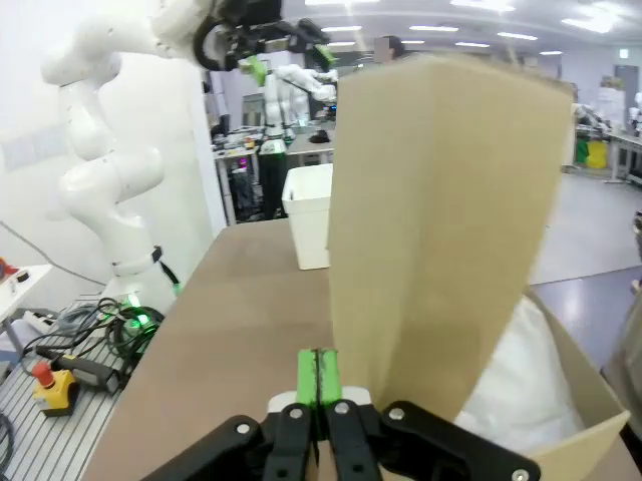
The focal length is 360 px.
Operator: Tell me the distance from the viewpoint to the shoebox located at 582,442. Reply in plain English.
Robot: The range from the camera to the shoebox located at 582,442 is 175 mm.
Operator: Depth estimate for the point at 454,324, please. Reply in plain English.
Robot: The point at 454,324 sits 105 mm from the camera.
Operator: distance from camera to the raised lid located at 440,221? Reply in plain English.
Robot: The raised lid located at 440,221 appears at a camera distance of 91 mm.
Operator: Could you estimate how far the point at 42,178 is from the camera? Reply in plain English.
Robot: Along the camera's viewing axis, the point at 42,178 is 1603 mm out.
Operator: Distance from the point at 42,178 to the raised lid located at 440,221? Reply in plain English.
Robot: A string stretched from the raised lid located at 440,221 to the point at 42,178 would measure 2228 mm.
